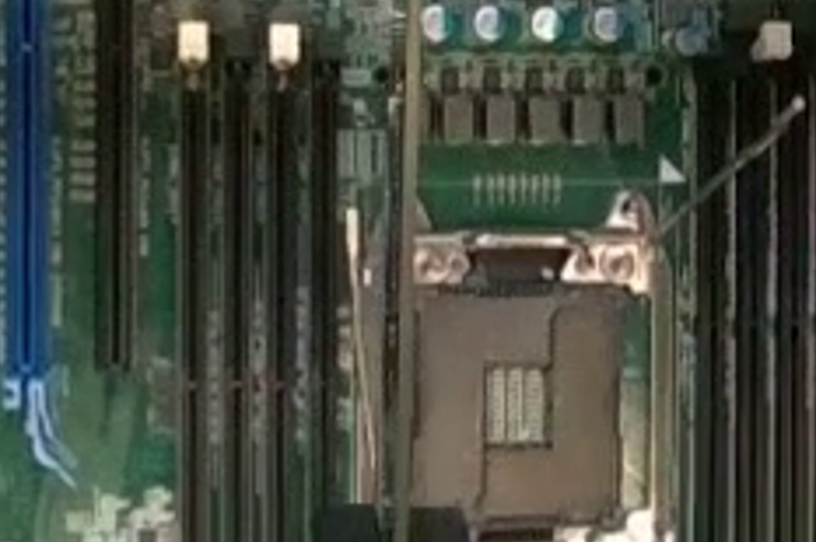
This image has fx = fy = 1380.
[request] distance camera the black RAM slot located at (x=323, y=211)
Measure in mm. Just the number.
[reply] 328
